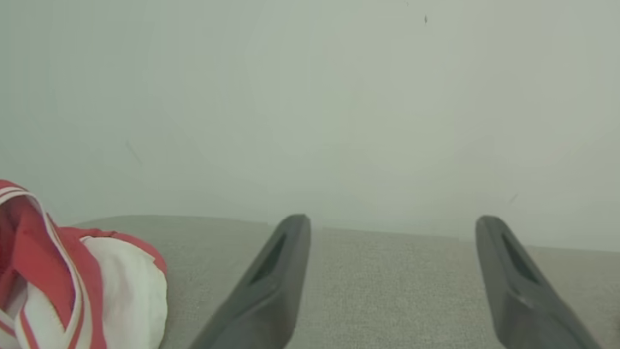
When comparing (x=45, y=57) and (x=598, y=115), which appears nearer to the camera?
(x=598, y=115)

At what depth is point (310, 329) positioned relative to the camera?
30.3cm

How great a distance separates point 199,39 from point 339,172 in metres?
0.263

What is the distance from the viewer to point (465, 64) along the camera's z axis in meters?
0.575

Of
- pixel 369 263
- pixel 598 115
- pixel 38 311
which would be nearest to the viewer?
pixel 38 311

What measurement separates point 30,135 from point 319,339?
1.936 ft

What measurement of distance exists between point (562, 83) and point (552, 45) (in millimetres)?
56

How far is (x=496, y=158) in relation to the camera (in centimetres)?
60.7

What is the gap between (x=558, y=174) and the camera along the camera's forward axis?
1.974 ft

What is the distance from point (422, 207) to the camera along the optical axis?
2.102 feet

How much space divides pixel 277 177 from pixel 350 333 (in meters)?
0.380

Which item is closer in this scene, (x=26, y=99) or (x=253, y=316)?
(x=253, y=316)

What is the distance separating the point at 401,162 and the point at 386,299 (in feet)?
1.058

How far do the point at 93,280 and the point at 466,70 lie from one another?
51.4cm

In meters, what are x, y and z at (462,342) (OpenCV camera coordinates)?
(0.113, 0.126, 0.286)

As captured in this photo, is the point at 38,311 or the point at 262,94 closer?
the point at 38,311

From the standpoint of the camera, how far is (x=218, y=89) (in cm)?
62.6

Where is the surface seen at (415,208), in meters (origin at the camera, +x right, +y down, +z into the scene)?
(0.167, 0.053, 0.643)

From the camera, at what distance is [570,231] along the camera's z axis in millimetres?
625

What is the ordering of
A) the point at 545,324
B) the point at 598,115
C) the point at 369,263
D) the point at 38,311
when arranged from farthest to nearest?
the point at 598,115, the point at 369,263, the point at 38,311, the point at 545,324

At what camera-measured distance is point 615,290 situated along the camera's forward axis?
35.9cm

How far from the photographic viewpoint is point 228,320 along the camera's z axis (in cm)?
7.7

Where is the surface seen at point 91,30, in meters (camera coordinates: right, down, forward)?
(-0.291, -0.192, 0.622)
